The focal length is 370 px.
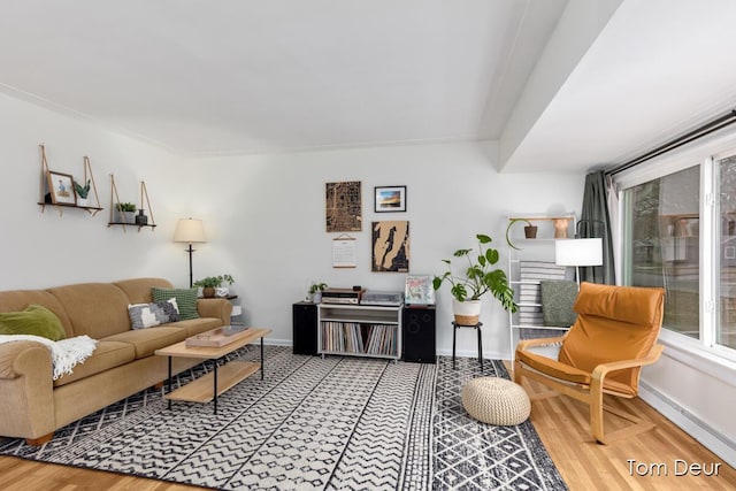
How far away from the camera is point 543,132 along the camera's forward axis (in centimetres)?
272

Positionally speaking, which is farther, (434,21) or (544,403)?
(544,403)

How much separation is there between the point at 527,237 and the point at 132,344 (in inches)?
153

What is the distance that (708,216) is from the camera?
256cm

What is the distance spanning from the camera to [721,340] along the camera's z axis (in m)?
2.51

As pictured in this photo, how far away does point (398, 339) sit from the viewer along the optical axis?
13.0 ft

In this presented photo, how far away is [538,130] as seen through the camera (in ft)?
8.77

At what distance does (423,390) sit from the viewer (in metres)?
3.22

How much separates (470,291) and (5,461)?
4.00m

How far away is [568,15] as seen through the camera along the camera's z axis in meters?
1.83

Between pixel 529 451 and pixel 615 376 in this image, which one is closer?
pixel 529 451

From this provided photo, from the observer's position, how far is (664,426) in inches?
102

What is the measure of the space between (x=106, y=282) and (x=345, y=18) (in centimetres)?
360

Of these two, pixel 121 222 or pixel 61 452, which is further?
pixel 121 222

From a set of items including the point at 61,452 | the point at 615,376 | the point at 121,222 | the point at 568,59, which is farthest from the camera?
the point at 121,222

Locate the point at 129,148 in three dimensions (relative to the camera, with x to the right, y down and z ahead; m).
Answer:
(-2.71, -1.10, 4.17)

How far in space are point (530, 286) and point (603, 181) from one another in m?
1.30

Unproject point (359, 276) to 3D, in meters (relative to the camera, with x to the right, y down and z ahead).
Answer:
(-0.11, 0.39, 4.55)

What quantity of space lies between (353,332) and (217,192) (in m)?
2.62

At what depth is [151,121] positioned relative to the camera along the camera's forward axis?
12.0ft

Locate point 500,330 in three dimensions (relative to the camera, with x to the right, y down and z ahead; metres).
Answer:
(1.51, 0.97, 4.17)

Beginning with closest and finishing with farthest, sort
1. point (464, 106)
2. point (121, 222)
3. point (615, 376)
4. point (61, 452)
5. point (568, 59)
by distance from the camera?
point (568, 59) < point (61, 452) < point (615, 376) < point (464, 106) < point (121, 222)

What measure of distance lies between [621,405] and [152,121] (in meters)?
4.95
